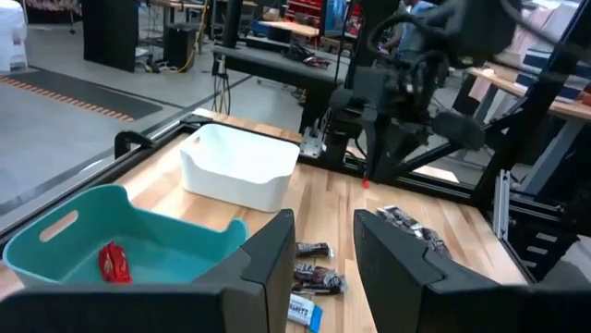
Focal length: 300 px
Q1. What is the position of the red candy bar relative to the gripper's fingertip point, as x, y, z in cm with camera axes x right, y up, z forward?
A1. (-22.1, -9.3, 23.0)

